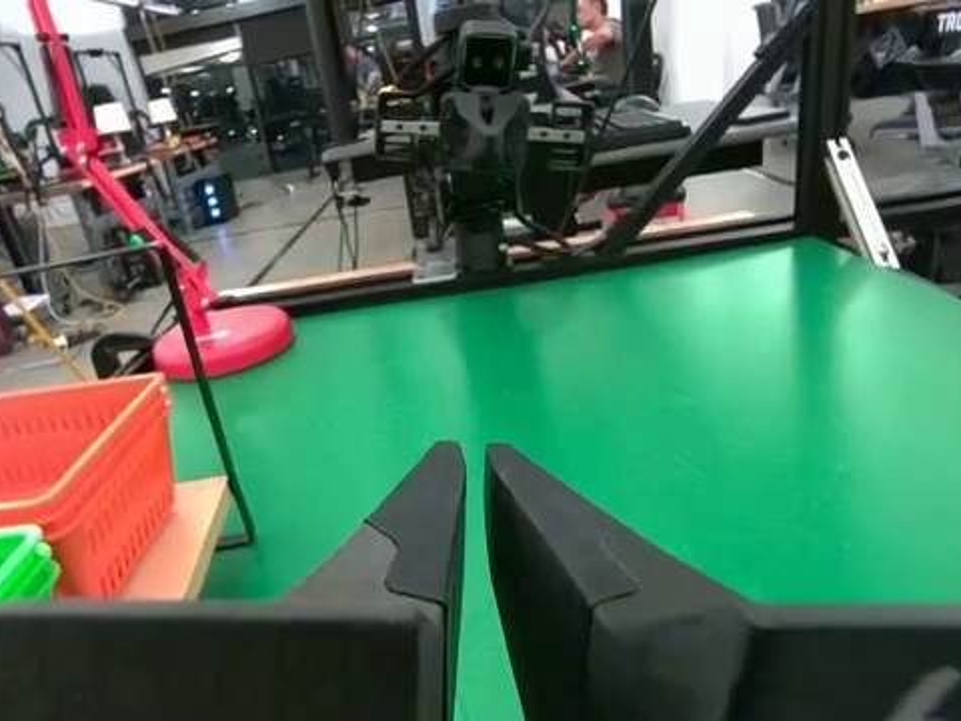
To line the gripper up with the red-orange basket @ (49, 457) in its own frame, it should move 20.1cm to the left and 10.7cm down.
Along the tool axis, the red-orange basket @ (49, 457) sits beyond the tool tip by 20.7cm.
